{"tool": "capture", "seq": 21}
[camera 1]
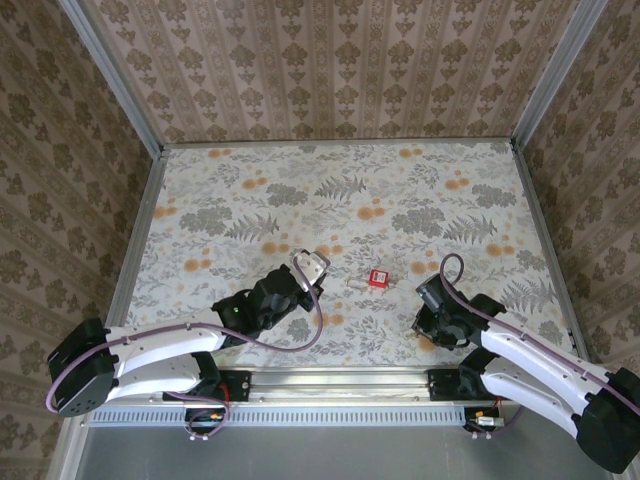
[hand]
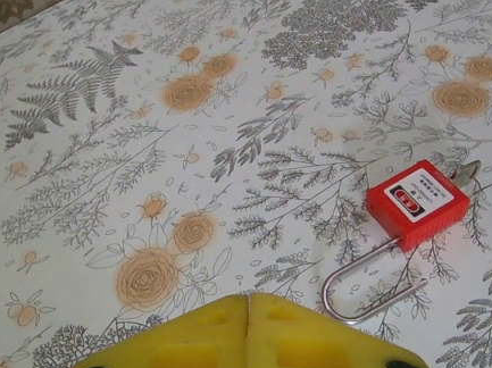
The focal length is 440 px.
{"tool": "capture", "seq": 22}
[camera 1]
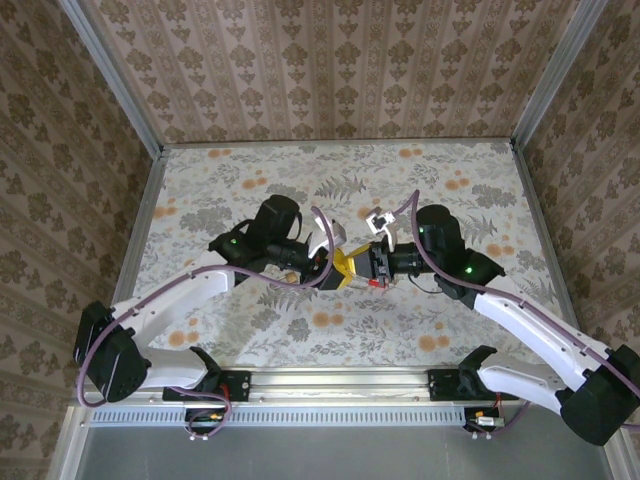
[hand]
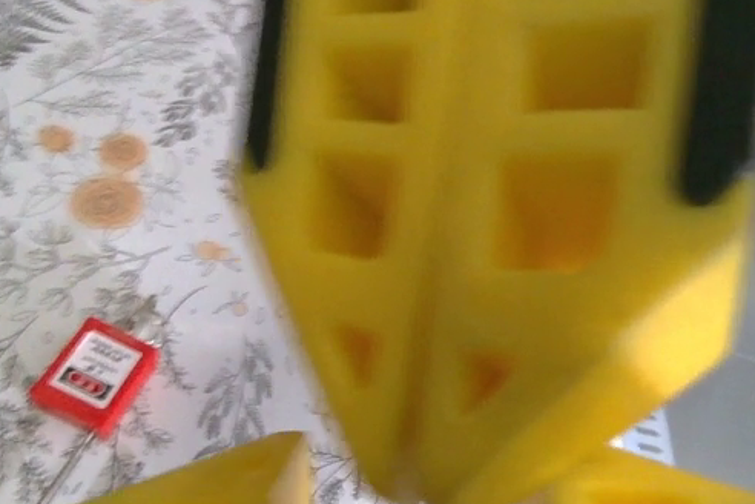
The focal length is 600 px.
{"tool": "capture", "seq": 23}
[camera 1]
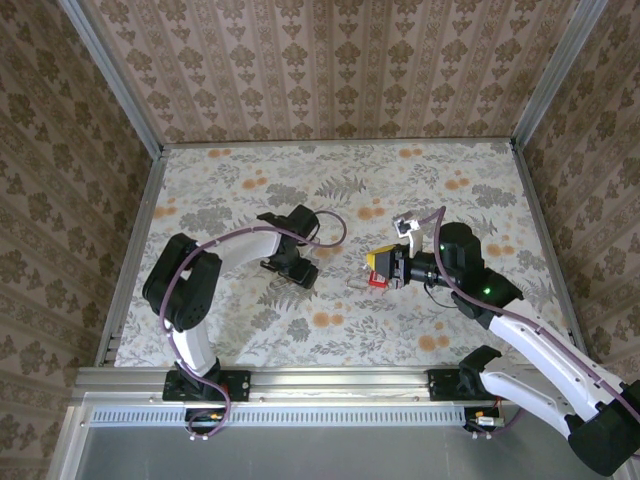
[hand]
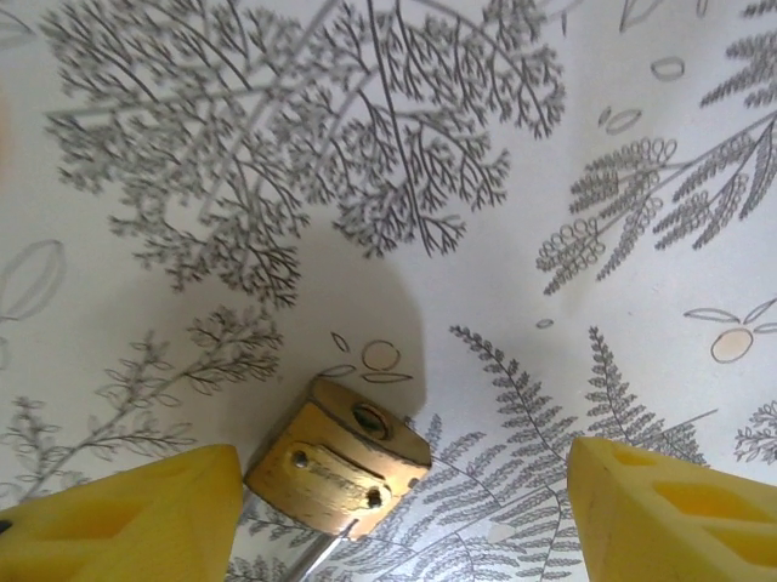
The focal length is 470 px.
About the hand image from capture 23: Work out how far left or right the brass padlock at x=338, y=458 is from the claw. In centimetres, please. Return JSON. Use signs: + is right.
{"right_cm": -1.2}
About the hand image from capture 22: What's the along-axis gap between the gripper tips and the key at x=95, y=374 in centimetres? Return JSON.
{"result_cm": 15.4}
